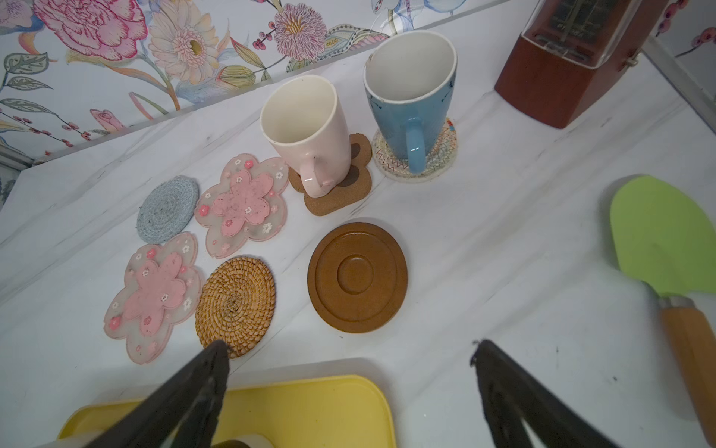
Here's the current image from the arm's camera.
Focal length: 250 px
**Give your best guess for how wide the wooden coaster at (356, 266) is. Measure in m. Just the number.**
0.108

**Find which of the blue cup at (411, 66) and the grey coaster at (170, 202) lies farther from the camera.**
grey coaster

**Depth estimate for the rattan coaster at (237, 302), please. Measure in m. Just the number.**
0.298

